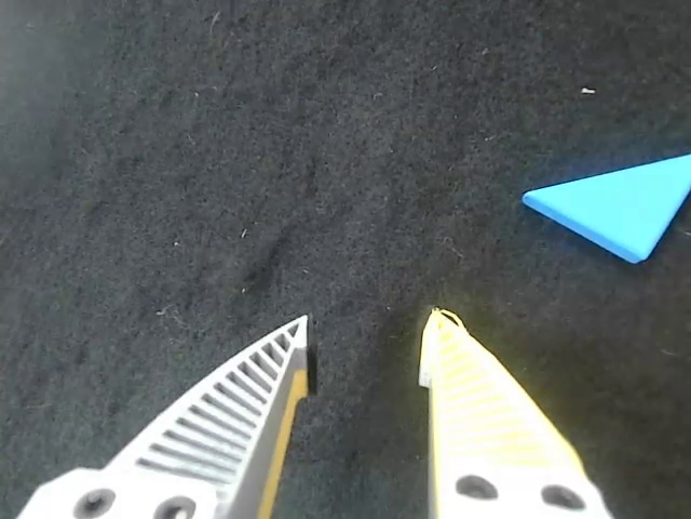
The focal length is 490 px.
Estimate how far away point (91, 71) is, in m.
0.19
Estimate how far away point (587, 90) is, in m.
0.14
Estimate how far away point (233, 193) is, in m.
0.16
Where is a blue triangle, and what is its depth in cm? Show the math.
Location: (622, 207)
Opposite edges: (605, 173), (625, 260)
Size in the image = sqrt((625 - 605)**2 + (260 - 173)**2) = 89 px
Physical size ~ 2.3 cm
Distance = focal length * physical size / size in the image = 490 * 2.3 / 89 = 12.7 cm
